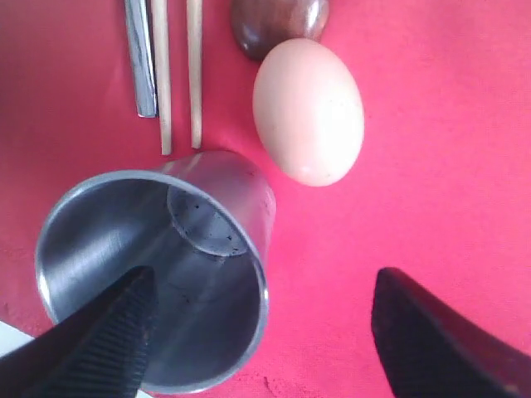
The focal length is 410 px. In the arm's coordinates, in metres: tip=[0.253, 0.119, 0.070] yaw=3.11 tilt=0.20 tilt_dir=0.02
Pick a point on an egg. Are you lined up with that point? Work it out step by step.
Egg: at (307, 99)
Where the gripper would land: (269, 296)
Error right in the image ≈ 0.003 m
Error up in the image ≈ 0.050 m
Image right, in the arm's axes = (cos(yaw), sin(yaw)) = (cos(3.11), sin(3.11)) = (-1.000, 0.032)
Image up, in the arm's axes = (-sin(yaw), cos(yaw)) = (-0.032, -1.000)
Move = error right × image right + error up × image up = 0.003 × (-1.000, 0.032) + 0.050 × (-0.032, -1.000) = (-0.005, -0.050) m
Target = tip + move = (0.253, 0.119) + (-0.005, -0.050) = (0.248, 0.069) m
Length of the move = √((-0.005)² + (-0.050)²) = 0.050 m
Lined up (within 0.02 m)? 0.050 ≥ 0.02, so no
